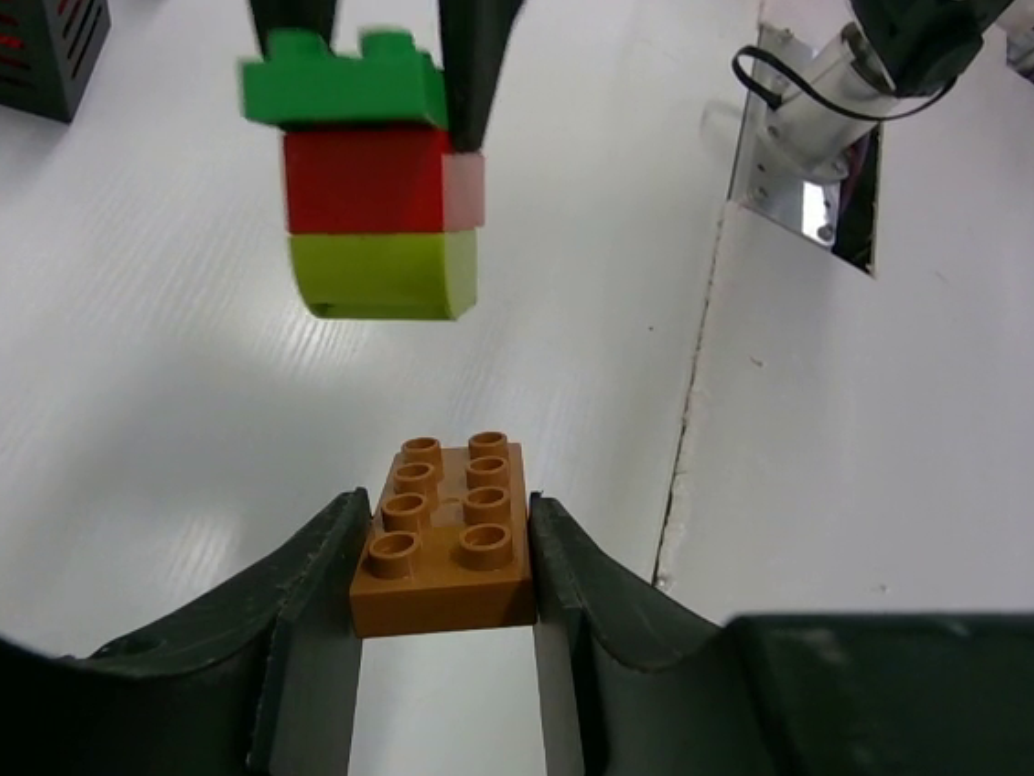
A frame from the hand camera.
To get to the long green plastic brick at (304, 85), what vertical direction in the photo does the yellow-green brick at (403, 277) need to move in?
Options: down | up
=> up
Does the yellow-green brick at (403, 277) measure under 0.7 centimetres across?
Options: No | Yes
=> No
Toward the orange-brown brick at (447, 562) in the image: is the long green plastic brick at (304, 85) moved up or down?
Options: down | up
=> down
